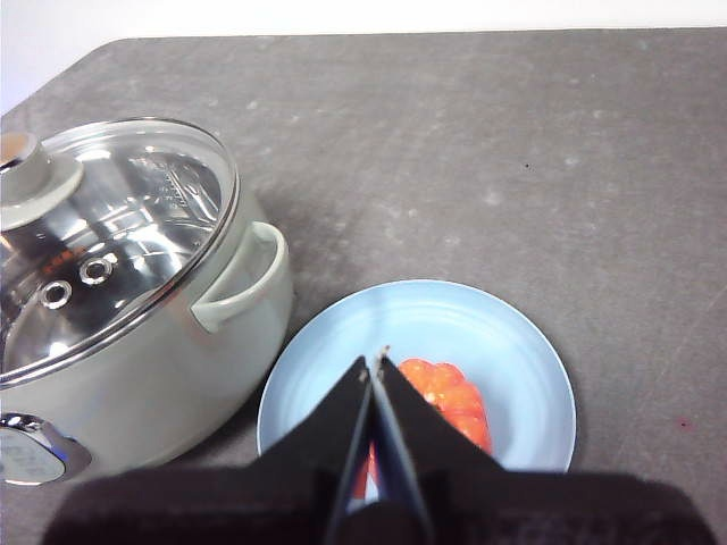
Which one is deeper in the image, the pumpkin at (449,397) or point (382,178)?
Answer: point (382,178)
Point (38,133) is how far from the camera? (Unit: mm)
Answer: 728 mm
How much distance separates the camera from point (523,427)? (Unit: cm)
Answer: 32.4 cm
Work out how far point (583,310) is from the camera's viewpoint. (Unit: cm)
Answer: 37.6 cm
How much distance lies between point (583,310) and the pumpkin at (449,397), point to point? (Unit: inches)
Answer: 5.8 in
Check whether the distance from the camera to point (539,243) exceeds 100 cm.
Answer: no
